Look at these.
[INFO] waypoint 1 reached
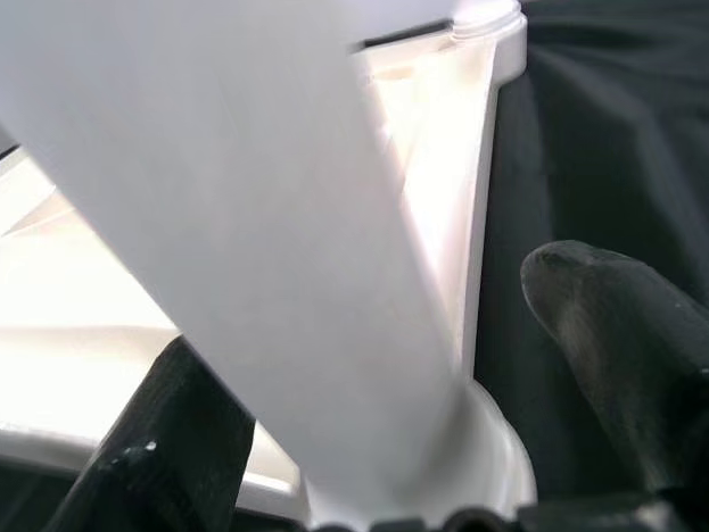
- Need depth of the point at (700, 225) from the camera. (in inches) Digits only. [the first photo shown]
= 9.0
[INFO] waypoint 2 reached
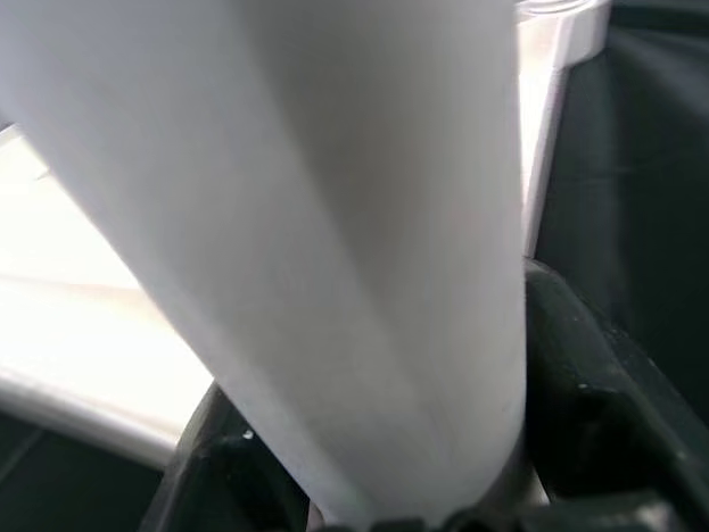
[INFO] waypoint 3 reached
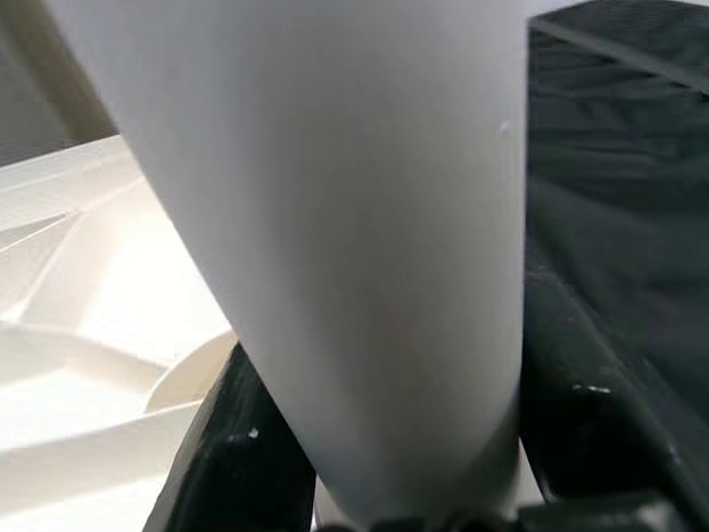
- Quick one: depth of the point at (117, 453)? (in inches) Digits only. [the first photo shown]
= 2.4
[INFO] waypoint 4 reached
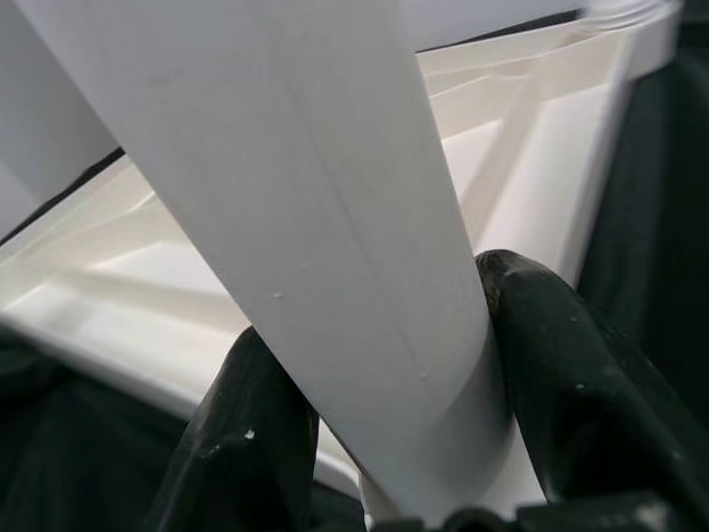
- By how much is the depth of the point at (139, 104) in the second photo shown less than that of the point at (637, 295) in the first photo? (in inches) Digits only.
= 1.0
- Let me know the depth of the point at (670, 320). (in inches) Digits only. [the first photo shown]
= 2.5
